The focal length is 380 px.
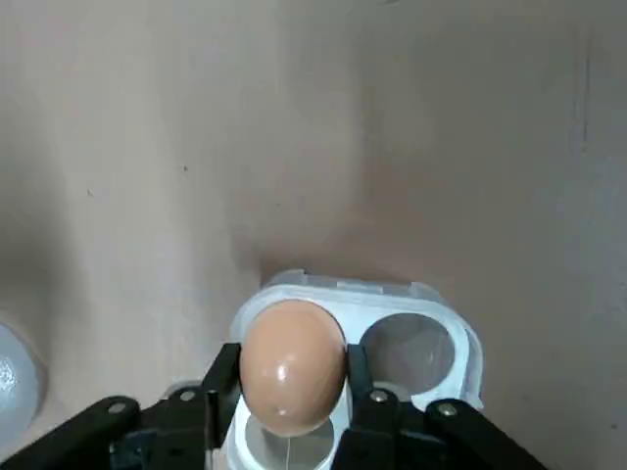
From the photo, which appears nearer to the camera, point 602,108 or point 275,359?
point 275,359

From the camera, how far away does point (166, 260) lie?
0.190 m

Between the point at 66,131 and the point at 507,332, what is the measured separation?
0.767 feet

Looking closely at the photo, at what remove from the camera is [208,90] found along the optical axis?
17.2 centimetres

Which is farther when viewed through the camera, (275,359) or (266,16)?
(266,16)

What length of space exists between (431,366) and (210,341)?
0.362ft

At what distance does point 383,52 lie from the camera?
0.163 meters

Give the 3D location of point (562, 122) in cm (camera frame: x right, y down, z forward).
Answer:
(10.7, -5.1, 16.3)

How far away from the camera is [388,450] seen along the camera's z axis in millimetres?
78

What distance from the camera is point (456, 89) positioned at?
0.537 ft

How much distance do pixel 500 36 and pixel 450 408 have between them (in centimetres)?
14.9

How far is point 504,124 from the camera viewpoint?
0.165 metres

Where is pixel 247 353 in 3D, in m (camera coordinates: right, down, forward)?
(-0.025, 0.042, 0.141)

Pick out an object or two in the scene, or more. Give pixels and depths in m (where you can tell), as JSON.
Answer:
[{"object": "brown egg", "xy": [290, 362], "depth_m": 0.134}, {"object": "clear egg holder", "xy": [442, 339]}]

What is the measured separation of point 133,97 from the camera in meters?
0.175

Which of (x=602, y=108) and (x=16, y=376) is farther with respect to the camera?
(x=16, y=376)

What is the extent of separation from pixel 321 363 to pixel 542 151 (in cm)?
13.2

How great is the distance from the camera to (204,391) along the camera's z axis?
113mm
